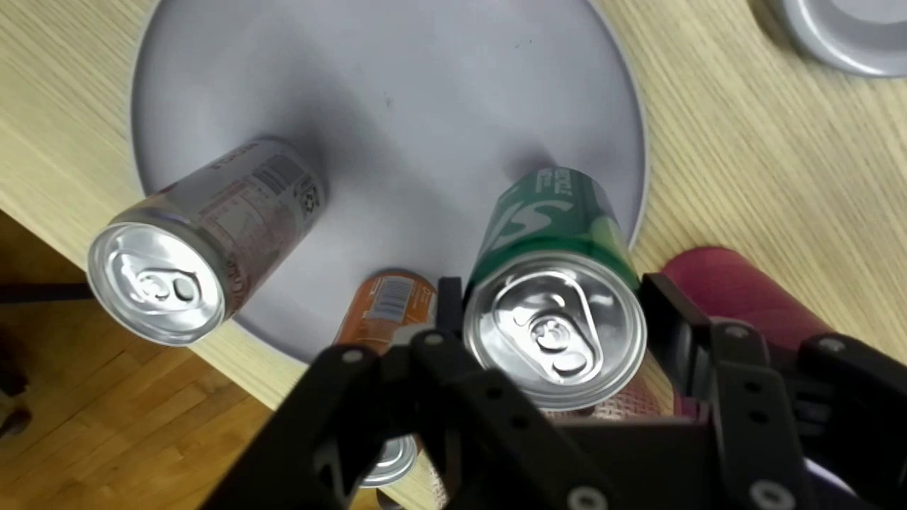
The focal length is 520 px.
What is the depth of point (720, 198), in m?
0.271
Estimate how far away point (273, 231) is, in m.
0.224
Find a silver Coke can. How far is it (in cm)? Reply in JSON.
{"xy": [234, 220], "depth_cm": 20.3}
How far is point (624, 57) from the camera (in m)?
0.226
